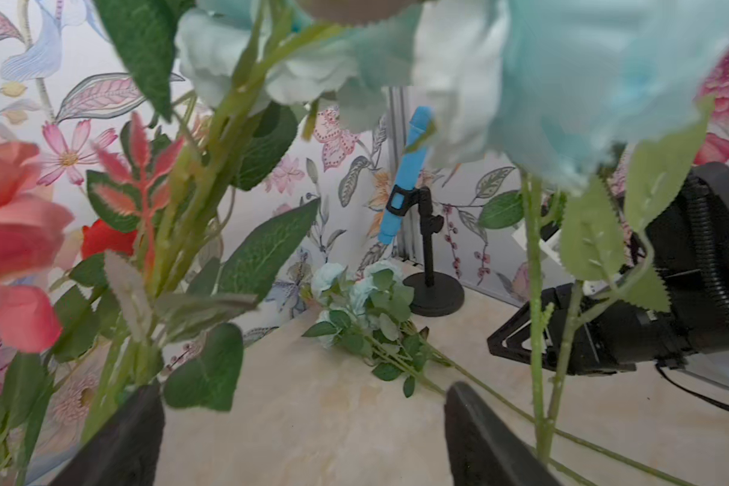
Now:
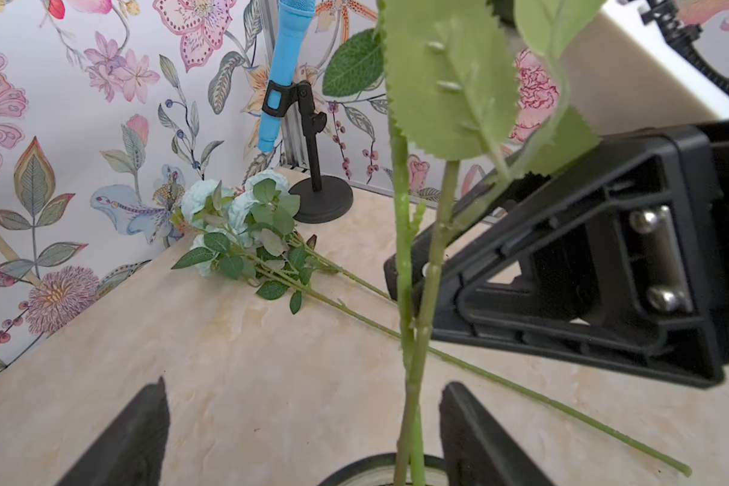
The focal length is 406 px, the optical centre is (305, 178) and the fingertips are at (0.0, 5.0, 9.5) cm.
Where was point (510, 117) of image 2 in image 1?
[619, 260]
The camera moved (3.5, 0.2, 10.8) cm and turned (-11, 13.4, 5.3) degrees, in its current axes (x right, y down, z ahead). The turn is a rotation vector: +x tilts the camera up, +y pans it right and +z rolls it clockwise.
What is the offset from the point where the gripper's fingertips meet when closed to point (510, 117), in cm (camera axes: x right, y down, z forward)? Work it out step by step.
Match in image 1: (619, 260)
Lens distortion: small, but non-square pixels can throw off triangulation
Depth by eye ≈ 8.9 cm
Right of the camera = (x - centre x) · depth / focal length = (510 - 305) · 8.9 / 406 = 4.5 cm
Down from the camera = (y - centre y) · depth / focal length = (117 - 178) · 8.9 / 406 = -1.3 cm
From the fingertips = (right, down, depth) - fingertips = (4.5, -1.3, 8.9) - (0.0, 5.0, 9.5) = (4.5, -6.3, -0.6) cm
Between the fingers? no
